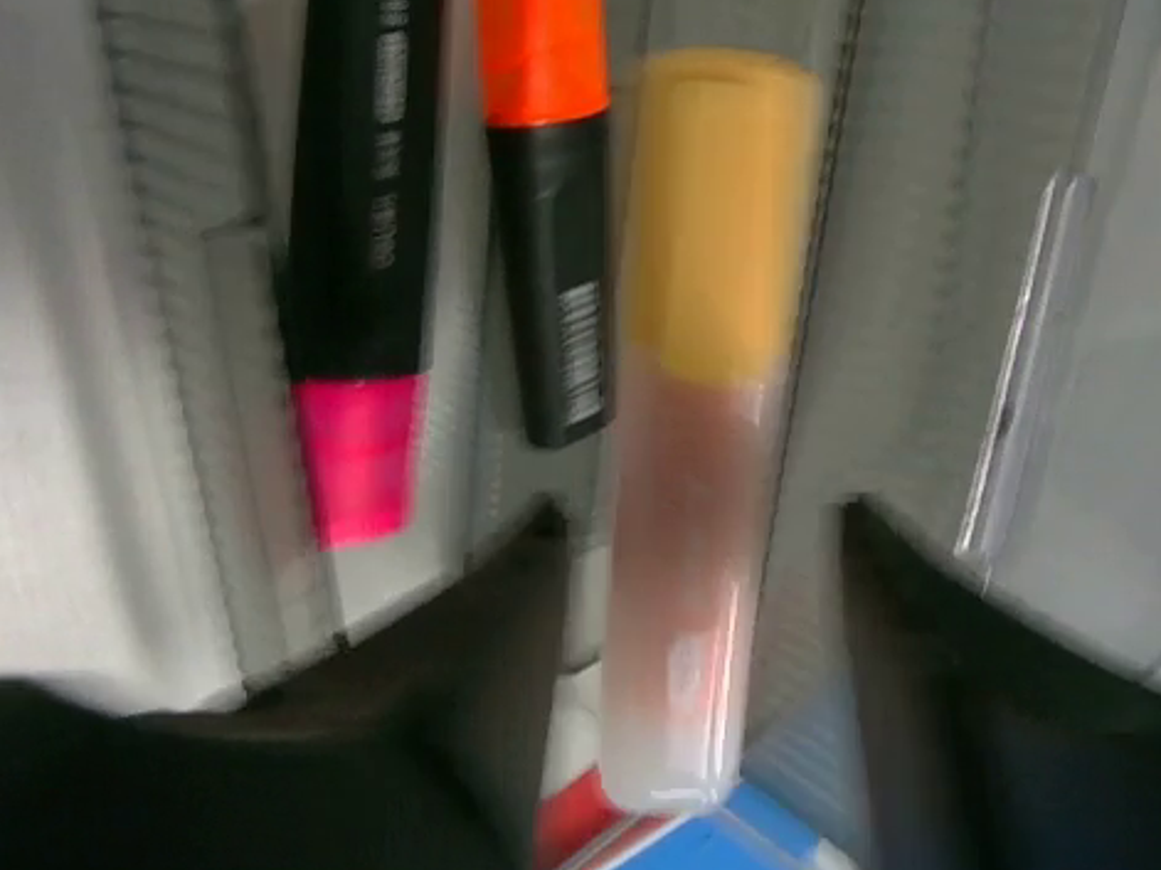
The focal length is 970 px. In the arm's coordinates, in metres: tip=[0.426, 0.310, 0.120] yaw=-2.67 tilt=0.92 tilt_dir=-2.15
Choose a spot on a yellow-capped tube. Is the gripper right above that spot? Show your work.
Yellow-capped tube: at (696, 430)
Going straight down, the gripper lands at: (699, 513)
Error right in the image ~ -0.004 m
Error up in the image ~ 0.018 m
Image right, in the arm's axes = (cos(yaw), sin(yaw)) = (cos(-2.67), sin(-2.67)) = (-0.891, -0.454)
Image up, in the arm's axes = (-sin(yaw), cos(yaw)) = (0.454, -0.891)
Move = error right * image right + error up * image up = -0.004 * (-0.891, -0.454) + 0.018 * (0.454, -0.891) = (0.012, -0.014) m
New position = tip + move = (0.426, 0.310) + (0.012, -0.014) = (0.438, 0.296) m
Length of the move = sqrt(0.012**2 + (-0.014)**2) = 0.018 m
Lined up (within 0.02 m)? 0.018 < 0.02, so yes
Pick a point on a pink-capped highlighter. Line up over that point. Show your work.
Pink-capped highlighter: at (356, 232)
Going straight down, the gripper lands at: (699, 513)
Error right in the image ~ -0.014 m
Error up in the image ~ 0.035 m
Image right, in the arm's axes = (cos(yaw), sin(yaw)) = (cos(-2.67), sin(-2.67)) = (-0.891, -0.454)
Image up, in the arm's axes = (-sin(yaw), cos(yaw)) = (0.454, -0.891)
Move = error right * image right + error up * image up = -0.014 * (-0.891, -0.454) + 0.035 * (0.454, -0.891) = (0.028, -0.025) m
New position = tip + move = (0.426, 0.310) + (0.028, -0.025) = (0.454, 0.285) m
Length of the move = sqrt(0.028**2 + (-0.025)**2) = 0.038 m
Lined up before moving (within 0.02 m)? 0.038 >= 0.02, so no
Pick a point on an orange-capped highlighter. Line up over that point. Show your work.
Orange-capped highlighter: at (548, 183)
Going straight down, the gripper lands at: (699, 513)
Error right in the image ~ 0.025 m, after correcting for the viewing angle (in raw pixels, the point is left of the landing spot)
Error up in the image ~ 0.036 m
Image right, in the arm's axes = (cos(yaw), sin(yaw)) = (cos(-2.67), sin(-2.67)) = (-0.891, -0.454)
Image up, in the arm's axes = (-sin(yaw), cos(yaw)) = (0.454, -0.891)
Move = error right * image right + error up * image up = 0.025 * (-0.891, -0.454) + 0.036 * (0.454, -0.891) = (-0.006, -0.043) m
New position = tip + move = (0.426, 0.310) + (-0.006, -0.043) = (0.420, 0.267) m
Length of the move = sqrt((-0.006)**2 + (-0.043)**2) = 0.043 m
Lined up before moving (within 0.02 m)? 0.043 >= 0.02, so no
